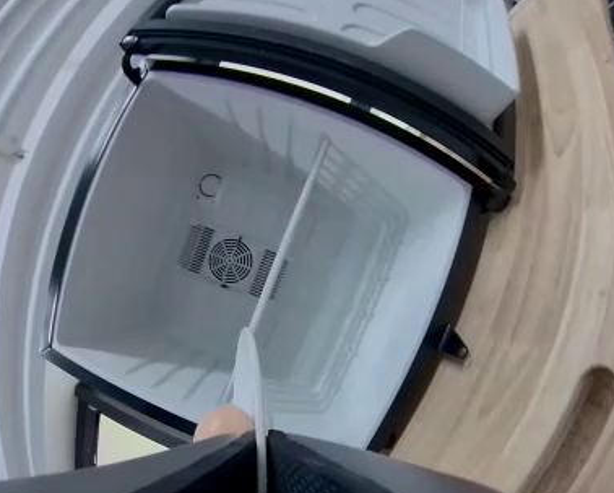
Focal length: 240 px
The spot at (x=424, y=103) vs the spot at (x=151, y=275), which is nearer the lens? Answer in a sentence. Out of the spot at (x=424, y=103) and the spot at (x=151, y=275), closest to the camera is the spot at (x=424, y=103).
Tell which is farther away: the spot at (x=296, y=420) or the spot at (x=52, y=433). Answer in a sentence. Between the spot at (x=296, y=420) and the spot at (x=52, y=433), the greater distance from the camera belongs to the spot at (x=52, y=433).
between the spot at (x=327, y=430) and the spot at (x=172, y=253) which is further from camera
Answer in a sentence. Between the spot at (x=327, y=430) and the spot at (x=172, y=253), the more distant from the lens is the spot at (x=172, y=253).
Estimate the distance between the camera and the spot at (x=148, y=316). I need it in centimetres. No need to be exact. Answer in a sentence. The photo places the spot at (x=148, y=316) at a depth of 40 centimetres.
Kindly provide the distance between the spot at (x=52, y=433) and the spot at (x=296, y=420). I need it in centimetres. No need to be exact. Answer in a sentence. The estimated distance from the spot at (x=296, y=420) to the spot at (x=52, y=433) is 144 centimetres.
